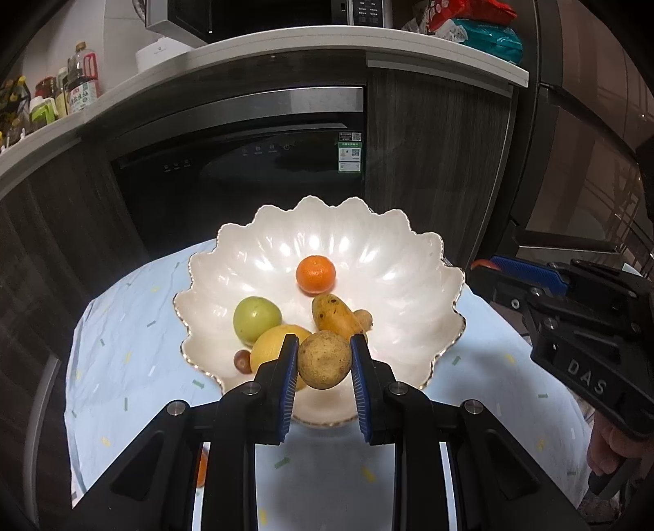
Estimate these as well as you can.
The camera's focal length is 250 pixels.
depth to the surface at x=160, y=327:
264 mm.
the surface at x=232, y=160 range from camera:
437 mm.
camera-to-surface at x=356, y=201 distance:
324 mm.
